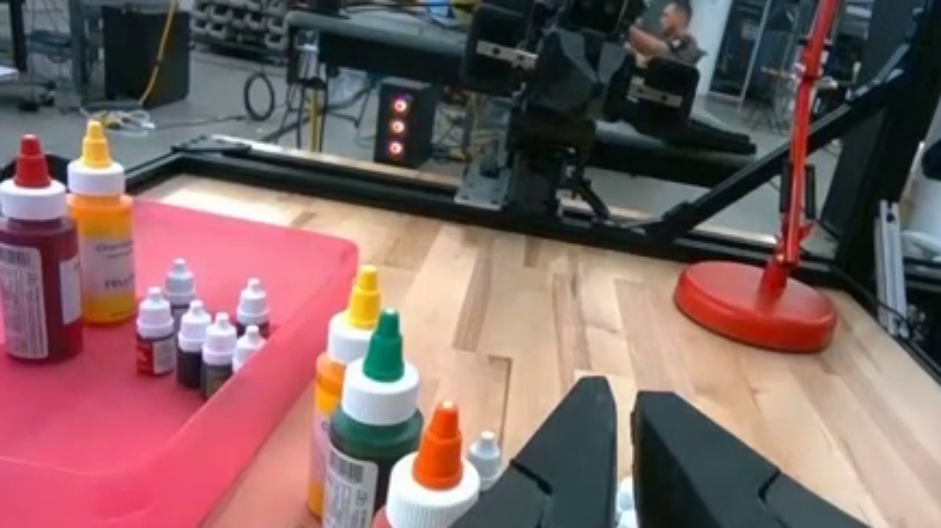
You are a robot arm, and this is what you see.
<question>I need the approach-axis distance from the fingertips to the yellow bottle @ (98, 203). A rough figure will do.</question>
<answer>0.30 m</answer>
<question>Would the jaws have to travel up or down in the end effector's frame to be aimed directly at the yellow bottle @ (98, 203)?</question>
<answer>Down</answer>
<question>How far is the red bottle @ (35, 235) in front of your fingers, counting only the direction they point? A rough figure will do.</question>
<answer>0.26 m</answer>
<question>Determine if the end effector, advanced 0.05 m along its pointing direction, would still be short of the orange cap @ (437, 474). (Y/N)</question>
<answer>Y</answer>
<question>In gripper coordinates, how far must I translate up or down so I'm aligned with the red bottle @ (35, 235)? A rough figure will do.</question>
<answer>Down 0.04 m</answer>
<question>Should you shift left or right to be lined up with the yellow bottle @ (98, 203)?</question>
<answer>Left</answer>
